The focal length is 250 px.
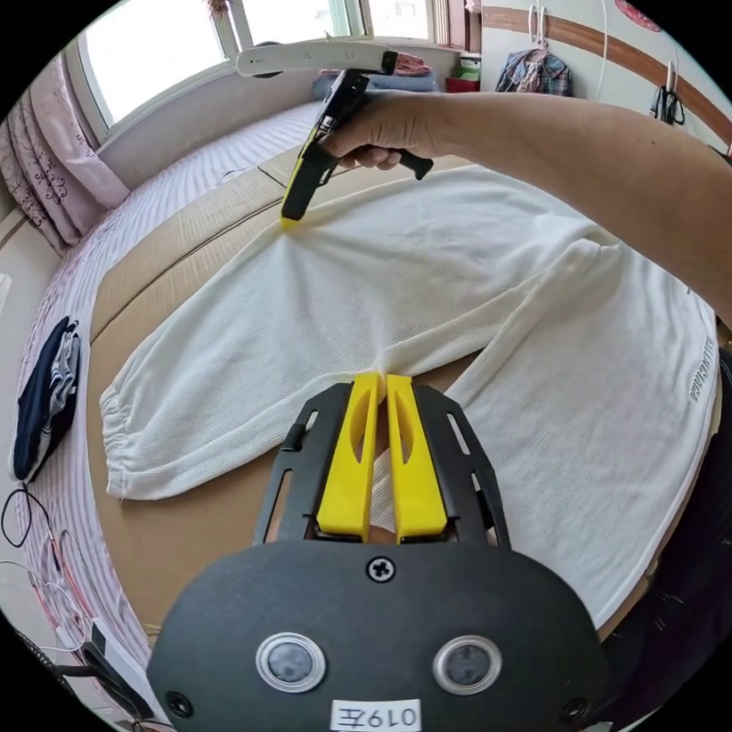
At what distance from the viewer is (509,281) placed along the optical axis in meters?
0.236

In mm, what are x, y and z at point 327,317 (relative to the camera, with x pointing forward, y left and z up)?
(243, 38, 48)

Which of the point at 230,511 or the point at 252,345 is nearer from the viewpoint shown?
the point at 230,511

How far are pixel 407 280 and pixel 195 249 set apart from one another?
1.227 feet

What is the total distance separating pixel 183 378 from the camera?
0.230 meters

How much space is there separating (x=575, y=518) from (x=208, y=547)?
1.031 ft

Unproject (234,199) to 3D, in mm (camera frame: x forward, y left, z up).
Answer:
(412, 271, 343)

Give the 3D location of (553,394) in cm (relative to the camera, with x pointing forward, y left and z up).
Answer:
(18.1, -16.3, -2.3)

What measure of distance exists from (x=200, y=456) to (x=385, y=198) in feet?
1.330

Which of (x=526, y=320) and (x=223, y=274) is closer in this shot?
(x=526, y=320)

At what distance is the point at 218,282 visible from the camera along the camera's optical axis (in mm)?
286

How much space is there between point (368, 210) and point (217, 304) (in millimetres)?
240

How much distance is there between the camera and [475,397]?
0.187 metres

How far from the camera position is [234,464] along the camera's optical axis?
0.186m

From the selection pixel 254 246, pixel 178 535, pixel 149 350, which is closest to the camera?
pixel 178 535

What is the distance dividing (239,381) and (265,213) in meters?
0.316

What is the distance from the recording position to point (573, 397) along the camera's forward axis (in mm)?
177

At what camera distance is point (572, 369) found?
0.615 ft

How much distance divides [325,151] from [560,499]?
0.380 metres

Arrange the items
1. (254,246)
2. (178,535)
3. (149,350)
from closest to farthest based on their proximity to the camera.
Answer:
1. (178,535)
2. (149,350)
3. (254,246)

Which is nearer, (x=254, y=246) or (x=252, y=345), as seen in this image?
(x=252, y=345)

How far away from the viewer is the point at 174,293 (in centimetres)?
31.1

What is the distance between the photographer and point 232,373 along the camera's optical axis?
227 millimetres
